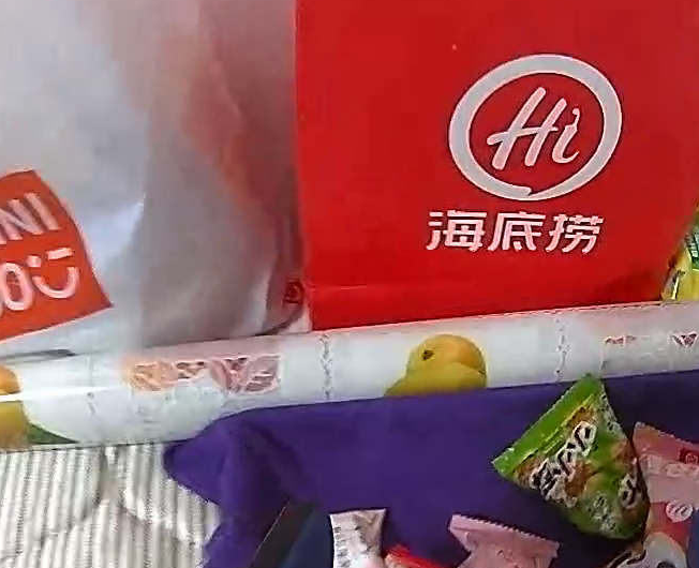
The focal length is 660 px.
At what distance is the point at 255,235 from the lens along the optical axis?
0.367 m

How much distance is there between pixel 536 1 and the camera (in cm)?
25.3

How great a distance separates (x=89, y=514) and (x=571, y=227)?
304 mm

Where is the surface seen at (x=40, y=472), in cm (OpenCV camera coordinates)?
(-18.3, 10.0, 33.9)

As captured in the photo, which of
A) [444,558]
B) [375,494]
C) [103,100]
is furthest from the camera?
[375,494]

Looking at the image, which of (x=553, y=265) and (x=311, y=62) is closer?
(x=311, y=62)

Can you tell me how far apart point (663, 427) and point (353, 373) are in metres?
0.180

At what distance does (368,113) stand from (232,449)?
0.167 meters

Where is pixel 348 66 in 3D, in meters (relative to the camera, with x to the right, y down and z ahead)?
(-0.003, -0.093, 0.275)

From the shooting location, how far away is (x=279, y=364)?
1.057 ft

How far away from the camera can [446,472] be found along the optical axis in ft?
1.084

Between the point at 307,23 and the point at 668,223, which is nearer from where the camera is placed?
the point at 307,23

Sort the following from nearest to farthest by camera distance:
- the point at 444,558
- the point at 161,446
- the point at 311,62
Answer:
the point at 311,62 < the point at 444,558 < the point at 161,446

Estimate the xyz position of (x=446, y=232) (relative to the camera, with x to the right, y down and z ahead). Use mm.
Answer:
(51, -27, 346)

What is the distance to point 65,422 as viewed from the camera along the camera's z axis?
32.0cm

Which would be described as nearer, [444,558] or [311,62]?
[311,62]

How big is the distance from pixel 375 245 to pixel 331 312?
0.173ft

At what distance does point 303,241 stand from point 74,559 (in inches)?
8.15

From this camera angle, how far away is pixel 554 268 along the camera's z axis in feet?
1.193

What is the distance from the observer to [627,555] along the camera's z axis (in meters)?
0.257

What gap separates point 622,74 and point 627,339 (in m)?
0.143

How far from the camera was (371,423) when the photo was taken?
1.081 feet

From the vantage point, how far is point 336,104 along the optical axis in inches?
11.35
